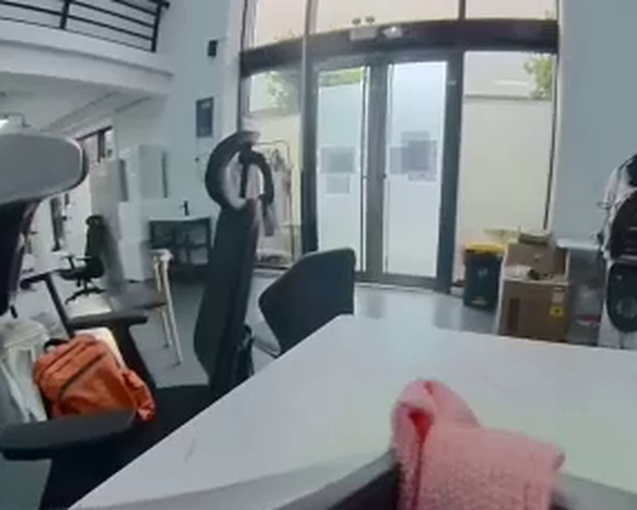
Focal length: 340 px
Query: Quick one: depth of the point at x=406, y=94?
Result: 3.206 metres
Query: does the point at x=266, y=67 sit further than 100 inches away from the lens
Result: yes
